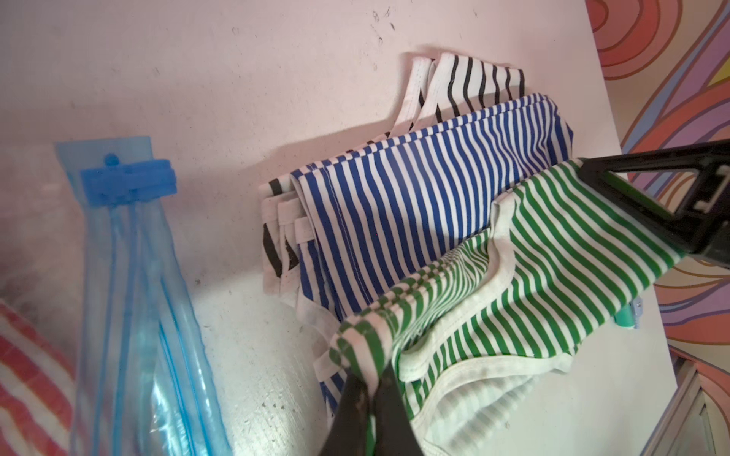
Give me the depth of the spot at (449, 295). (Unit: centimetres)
15.0 centimetres or so.

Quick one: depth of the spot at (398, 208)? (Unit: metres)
0.165 metres or so.

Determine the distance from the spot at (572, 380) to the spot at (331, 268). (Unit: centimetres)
Straight line: 29.6 centimetres.

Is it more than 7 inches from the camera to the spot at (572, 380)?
yes

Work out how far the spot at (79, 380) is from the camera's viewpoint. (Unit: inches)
The depth is 4.5 inches.

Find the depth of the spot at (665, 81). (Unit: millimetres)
Maybe 326 millimetres.

